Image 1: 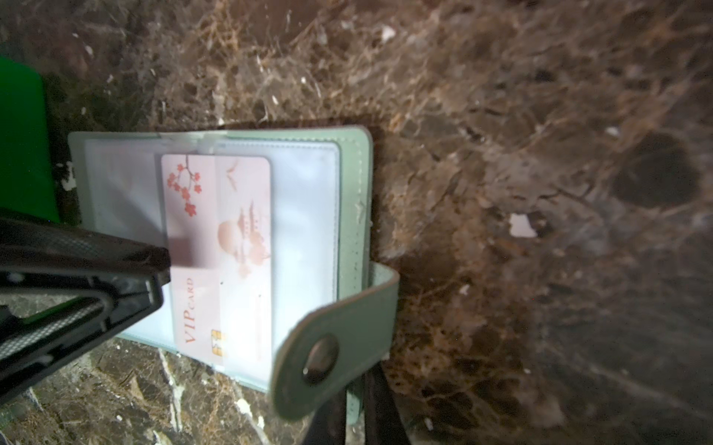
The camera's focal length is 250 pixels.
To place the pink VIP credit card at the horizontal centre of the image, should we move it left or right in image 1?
right
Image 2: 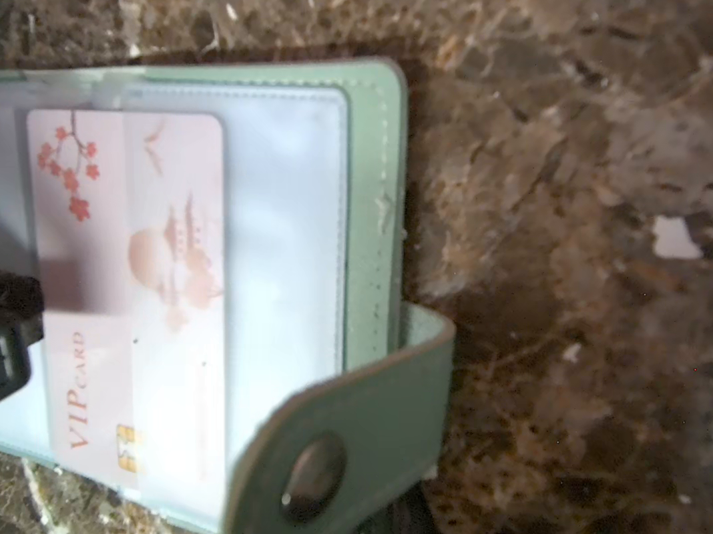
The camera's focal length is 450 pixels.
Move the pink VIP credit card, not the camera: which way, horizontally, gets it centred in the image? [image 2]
right
